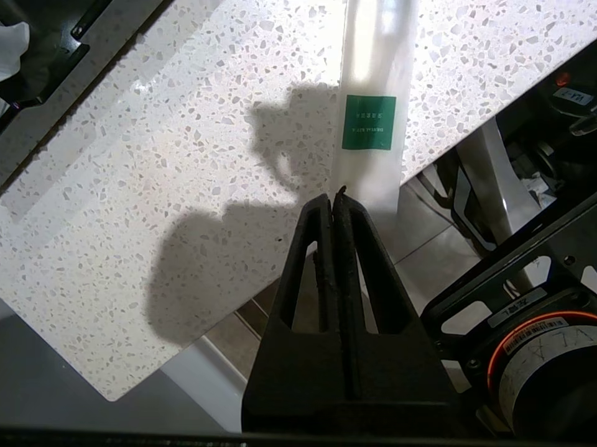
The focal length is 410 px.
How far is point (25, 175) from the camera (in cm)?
25.2
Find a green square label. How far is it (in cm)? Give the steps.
Location: (369, 109)
Opposite edges: (366, 149), (371, 96)
Size in pixels = √((371 − 366)² + (149 − 96)²) = 53 px
Actual size ≈ 2.7 cm
Depth = focal length × actual size ÷ size in pixels = 410 × 2.7 ÷ 53 = 20.9 cm
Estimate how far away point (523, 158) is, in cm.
83.7
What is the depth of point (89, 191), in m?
0.251
